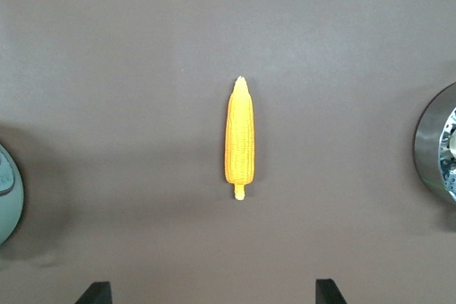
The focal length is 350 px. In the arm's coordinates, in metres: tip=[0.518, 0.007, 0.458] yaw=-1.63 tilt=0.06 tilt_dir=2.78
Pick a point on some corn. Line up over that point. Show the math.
Corn: pixel (238, 159)
Spot straight below the gripper: (233, 150)
Error right in the image ~ 0.009 m
Error up in the image ~ -0.015 m
Image right, in the arm's axes = (cos(yaw), sin(yaw)) = (cos(-1.63), sin(-1.63)) = (-0.059, -0.998)
Image up, in the arm's axes = (-sin(yaw), cos(yaw)) = (0.998, -0.059)
Move = error right * image right + error up * image up = 0.009 * (-0.059, -0.998) + (-0.015) * (0.998, -0.059) = (-0.016, -0.008) m
New position = tip + move = (0.518, 0.007) + (-0.016, -0.008) = (0.502, -0.001) m
Distance to move = sqrt((-0.016)**2 + (-0.008)**2) = 0.018 m
Lined up already (within 0.02 m)? 0.018 < 0.02, so yes
